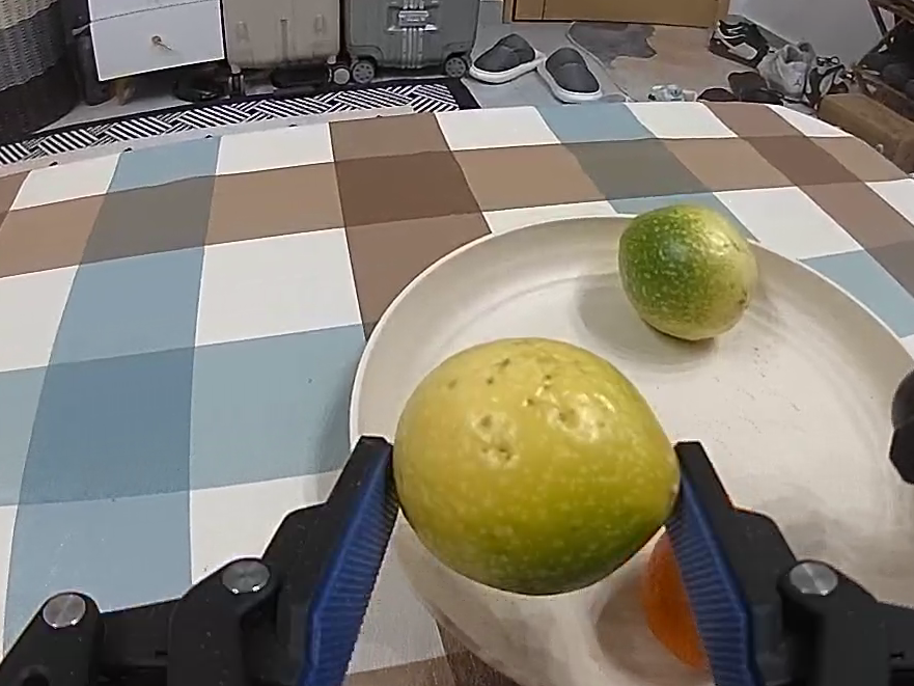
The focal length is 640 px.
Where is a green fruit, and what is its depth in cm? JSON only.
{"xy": [537, 469], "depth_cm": 9.5}
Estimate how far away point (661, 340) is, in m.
0.239
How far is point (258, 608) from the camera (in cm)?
7.1
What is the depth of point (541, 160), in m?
0.349
